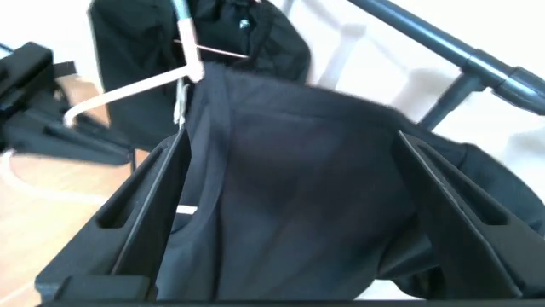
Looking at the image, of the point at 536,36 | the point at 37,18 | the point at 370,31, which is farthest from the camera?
the point at 37,18

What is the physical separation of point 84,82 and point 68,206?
0.935 metres

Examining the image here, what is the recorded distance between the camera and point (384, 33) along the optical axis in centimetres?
45.5

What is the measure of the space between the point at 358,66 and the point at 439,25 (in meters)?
0.139

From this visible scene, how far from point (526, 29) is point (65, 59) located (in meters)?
2.083

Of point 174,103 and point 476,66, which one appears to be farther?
point 174,103

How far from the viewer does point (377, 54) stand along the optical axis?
480 mm

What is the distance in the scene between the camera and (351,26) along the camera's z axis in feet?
1.618

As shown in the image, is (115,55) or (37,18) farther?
(37,18)

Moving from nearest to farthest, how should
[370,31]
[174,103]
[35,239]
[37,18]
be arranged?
[370,31], [174,103], [35,239], [37,18]

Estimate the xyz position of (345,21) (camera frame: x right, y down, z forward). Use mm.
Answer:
(137, -242, 497)

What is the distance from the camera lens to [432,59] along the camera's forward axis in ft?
1.418

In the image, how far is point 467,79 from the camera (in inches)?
11.50

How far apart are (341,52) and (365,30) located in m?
0.065

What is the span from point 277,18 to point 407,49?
239 mm

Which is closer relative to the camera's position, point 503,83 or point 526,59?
point 503,83

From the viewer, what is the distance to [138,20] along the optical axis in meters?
0.503

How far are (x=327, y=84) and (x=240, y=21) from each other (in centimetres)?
21.9

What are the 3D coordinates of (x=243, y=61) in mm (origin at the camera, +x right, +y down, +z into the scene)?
(-55, -187, 553)

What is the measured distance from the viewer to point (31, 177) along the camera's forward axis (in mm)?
1169

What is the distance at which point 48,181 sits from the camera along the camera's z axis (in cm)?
118.5

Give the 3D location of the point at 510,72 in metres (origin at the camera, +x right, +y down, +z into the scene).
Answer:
(0.240, -0.082, 0.268)

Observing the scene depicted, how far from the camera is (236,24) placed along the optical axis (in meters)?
0.540
